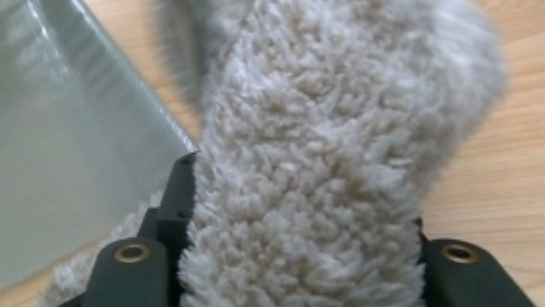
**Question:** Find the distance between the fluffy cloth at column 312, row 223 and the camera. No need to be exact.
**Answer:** Around 0.07 m.

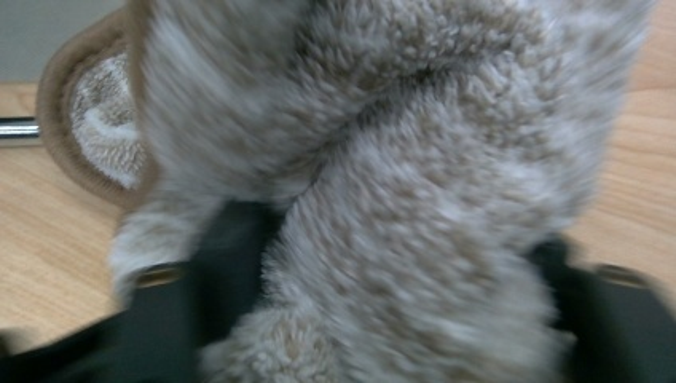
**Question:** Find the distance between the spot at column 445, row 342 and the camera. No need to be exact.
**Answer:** Around 0.06 m.

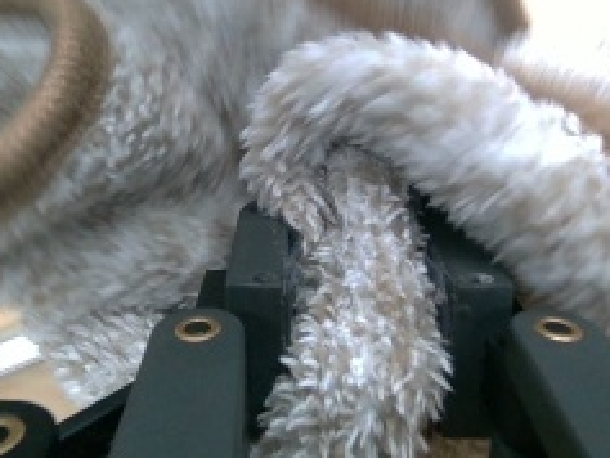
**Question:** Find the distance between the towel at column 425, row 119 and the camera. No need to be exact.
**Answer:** Around 0.09 m.

